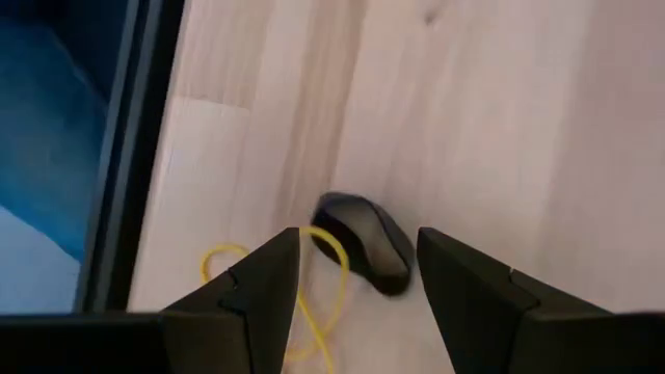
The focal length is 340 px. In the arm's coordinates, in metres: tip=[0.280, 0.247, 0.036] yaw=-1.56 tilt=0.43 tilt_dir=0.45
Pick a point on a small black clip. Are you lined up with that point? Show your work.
Small black clip: at (363, 244)
Going straight down, the gripper lands at: (370, 234)
Gap right in the picture ≈ -0.003 m
Gap up in the picture ≈ -0.004 m
Picture right, in the arm's axes = (cos(yaw), sin(yaw)) = (cos(-1.56), sin(-1.56)) = (0.011, -1.000)
Picture up, in the arm's axes = (-sin(yaw), cos(yaw)) = (1.000, 0.011)
Move = gap right × picture right + gap up × picture up = -0.003 × (0.011, -1.000) + (-0.004) × (1.000, 0.011) = (-0.004, 0.003) m
Target = tip + move = (0.280, 0.247) + (-0.004, 0.003) = (0.276, 0.250) m
Length of the move = √((-0.004)² + 0.003²) = 0.005 m
Lined up (within 0.02 m)? 0.005 < 0.02, so yes
